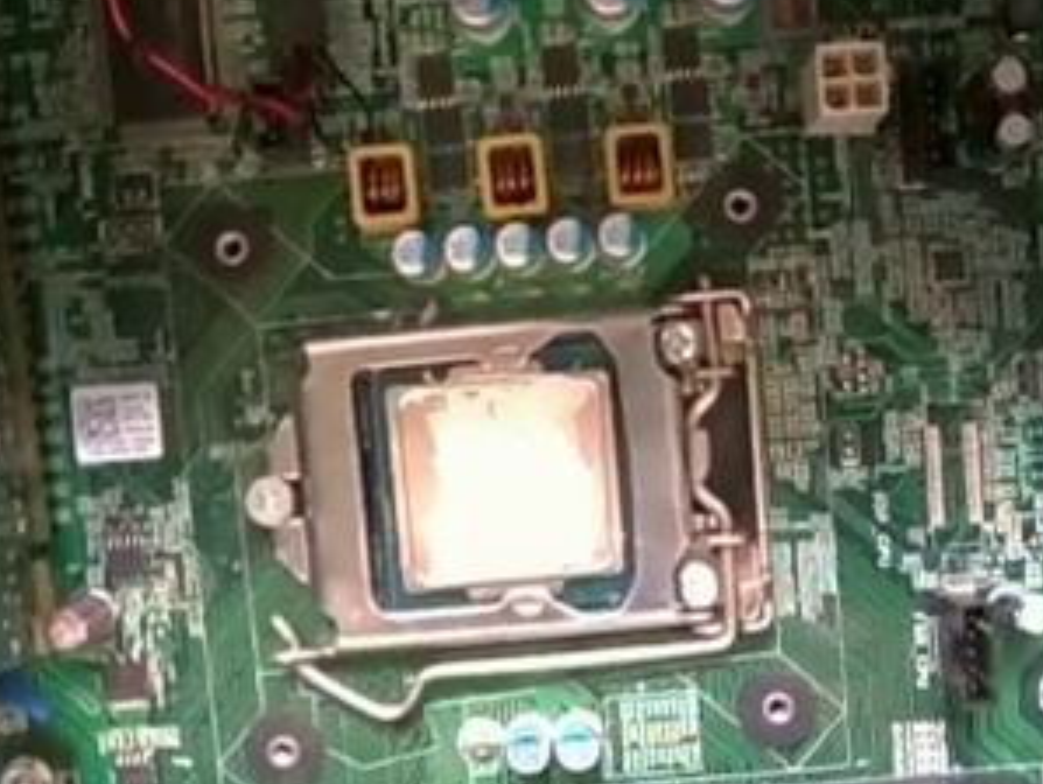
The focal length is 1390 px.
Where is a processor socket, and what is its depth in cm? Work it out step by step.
Location: (533, 495)
Opposite edges: (275, 540), (765, 480)
Apparent size = √((765 − 275)² + (540 − 480)²) = 494 px
Real size ≈ 7.3 cm
Distance = focal length × real size / apparent size = 1390 × 7.3 / 494 = 20.5 cm
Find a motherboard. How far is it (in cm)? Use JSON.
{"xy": [376, 218], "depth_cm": 19.6}
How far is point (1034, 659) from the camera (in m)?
0.209
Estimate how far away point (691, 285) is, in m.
0.204
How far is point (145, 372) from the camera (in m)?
0.205
